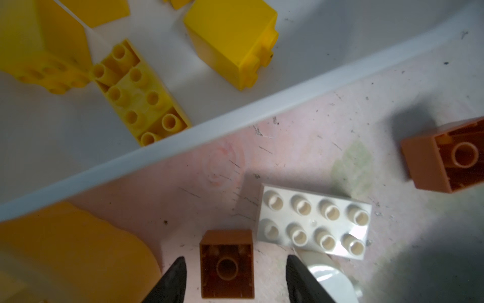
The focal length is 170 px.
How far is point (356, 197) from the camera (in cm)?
11.6
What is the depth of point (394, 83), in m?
0.11
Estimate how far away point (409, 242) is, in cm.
11.5
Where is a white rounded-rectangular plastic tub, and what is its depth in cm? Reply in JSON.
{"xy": [69, 146], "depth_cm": 12.2}
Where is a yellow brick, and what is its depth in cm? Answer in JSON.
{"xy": [150, 112], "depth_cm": 10.2}
